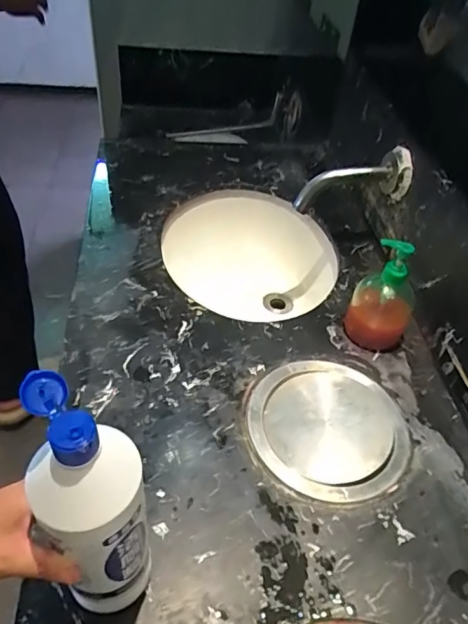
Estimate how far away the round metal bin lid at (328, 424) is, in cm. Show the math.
Opposite edges: (246, 431), (409, 431)
True span ≈ 20.6 cm
Span in pixels = 409 - 246 = 163 px
Focal length ≈ 480 px
Depth = focal length · true span / span in pixels = 480 · 20.6 / 163 = 60.7 cm
